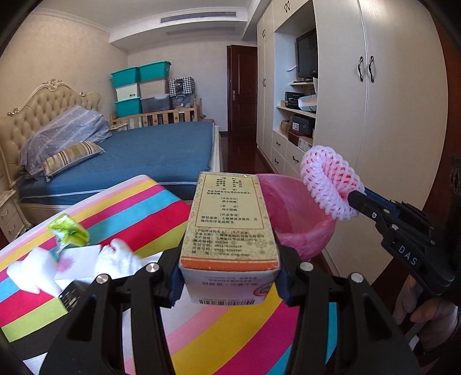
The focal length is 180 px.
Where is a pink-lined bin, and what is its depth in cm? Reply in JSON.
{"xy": [297, 219], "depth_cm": 43.1}
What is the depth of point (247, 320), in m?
0.167
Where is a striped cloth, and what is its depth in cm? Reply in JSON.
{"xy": [121, 213], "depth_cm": 32.8}
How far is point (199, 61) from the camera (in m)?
3.103
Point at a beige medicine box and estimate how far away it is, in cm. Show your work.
Pixel: (230, 219)
Opposite edges: (184, 237), (275, 241)
Span in pixels = √((275 - 184)² + (241 - 237)²) = 91 px
Physical span ≈ 5.0 cm
Depth = focal length × physical span / span in pixels = 180 × 5.0 / 91 = 9.9 cm
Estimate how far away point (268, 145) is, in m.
2.264
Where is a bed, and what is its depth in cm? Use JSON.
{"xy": [156, 153], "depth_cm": 105.8}
